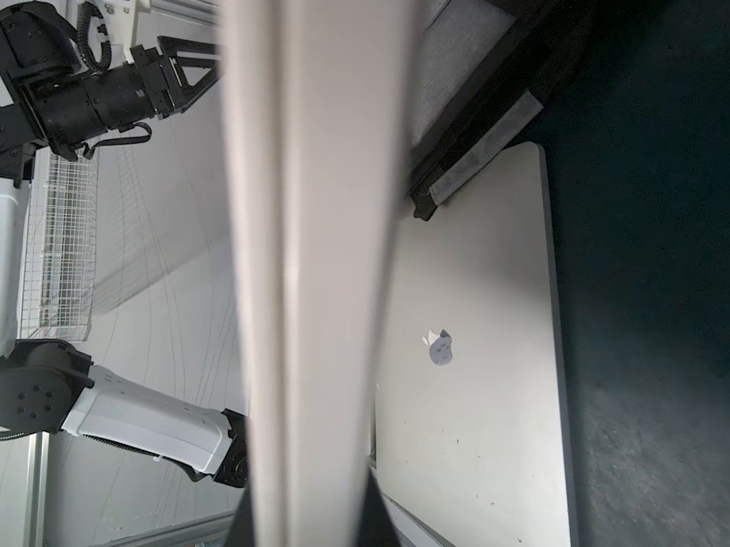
- Does pixel (47, 144) appear deeper in the image than pixel (203, 259)?
1: No
2: Yes
- 1: No
- Does pixel (701, 16) appear deeper in the image than pixel (424, 384)?
1: No
2: Yes
- 1: No
- Does pixel (237, 474) appear deeper in the image than pixel (673, 449)?
1: No
2: Yes
- 1: No
- Can you estimate how far pixel (459, 188) is from pixel (424, 384)?
1: 46.3 centimetres
2: 10.7 centimetres
3: 17.4 centimetres
4: 28.4 centimetres
- 3: 17.4 centimetres
- How much distance lies between pixel (701, 16) and pixel (203, 259), point to point?
1: 76.2 centimetres
2: 151.9 centimetres
- 1: 76.2 centimetres
- I'm wondering how far pixel (237, 474) is from pixel (47, 144).
1: 42.0 centimetres
2: 15.1 centimetres
3: 70.0 centimetres
4: 25.2 centimetres
- 1: 42.0 centimetres
